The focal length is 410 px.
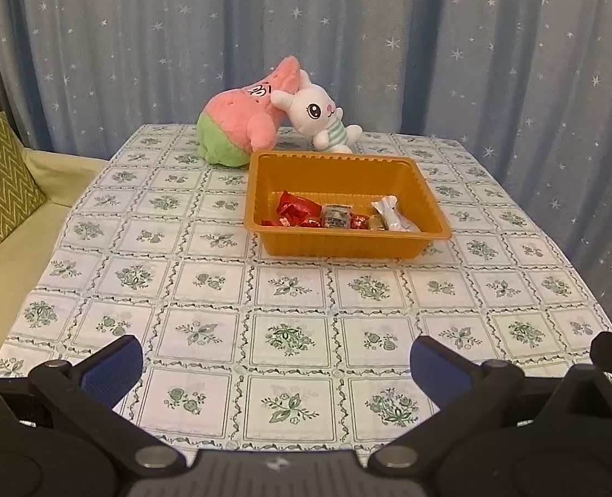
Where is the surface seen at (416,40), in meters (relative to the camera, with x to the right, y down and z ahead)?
(0.282, -0.512, 0.901)

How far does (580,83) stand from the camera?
826 mm

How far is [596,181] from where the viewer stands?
93.8 centimetres

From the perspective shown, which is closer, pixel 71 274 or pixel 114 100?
pixel 71 274

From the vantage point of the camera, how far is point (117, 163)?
2.420ft

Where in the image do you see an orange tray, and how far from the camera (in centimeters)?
(345,244), 54.0 centimeters

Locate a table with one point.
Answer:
(288, 332)

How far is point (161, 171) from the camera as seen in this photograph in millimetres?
723

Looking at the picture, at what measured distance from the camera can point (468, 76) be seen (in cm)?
91.6

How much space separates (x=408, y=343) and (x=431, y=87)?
761 mm

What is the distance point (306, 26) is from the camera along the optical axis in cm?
92.0

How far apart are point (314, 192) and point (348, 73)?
17.97 inches

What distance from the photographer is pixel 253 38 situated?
99.8cm

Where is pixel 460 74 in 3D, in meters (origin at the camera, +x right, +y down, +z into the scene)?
(0.396, -0.434, 0.919)

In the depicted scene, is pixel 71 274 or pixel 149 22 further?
pixel 149 22

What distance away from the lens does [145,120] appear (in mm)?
1138

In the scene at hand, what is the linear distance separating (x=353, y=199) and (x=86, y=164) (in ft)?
2.97

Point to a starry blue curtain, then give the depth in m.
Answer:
(343, 1), 0.877 m

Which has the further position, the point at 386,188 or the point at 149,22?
the point at 149,22

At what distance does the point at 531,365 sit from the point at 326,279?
0.29m
